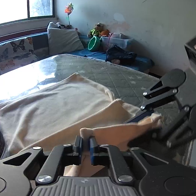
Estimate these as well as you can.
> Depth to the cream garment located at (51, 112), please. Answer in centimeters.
around 28.5 centimeters
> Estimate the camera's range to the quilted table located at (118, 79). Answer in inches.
around 17.9 inches
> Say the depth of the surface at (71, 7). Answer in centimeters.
around 214.3 centimeters
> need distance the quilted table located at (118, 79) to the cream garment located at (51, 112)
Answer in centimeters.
around 25.6 centimeters
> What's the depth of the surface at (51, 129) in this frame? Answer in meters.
around 0.242 meters
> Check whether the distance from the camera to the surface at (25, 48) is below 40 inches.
no
